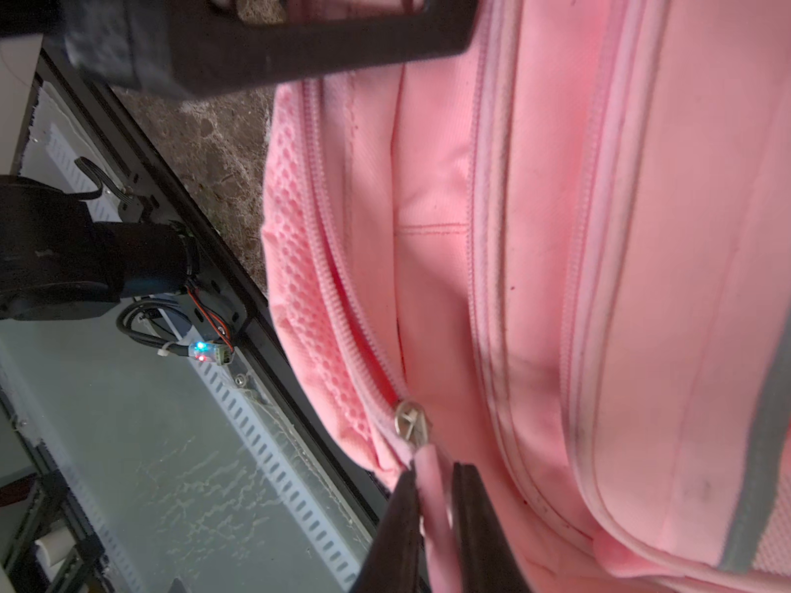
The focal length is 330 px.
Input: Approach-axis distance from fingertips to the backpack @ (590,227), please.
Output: 1.8cm
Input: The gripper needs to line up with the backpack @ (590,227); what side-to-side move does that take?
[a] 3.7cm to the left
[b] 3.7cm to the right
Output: b
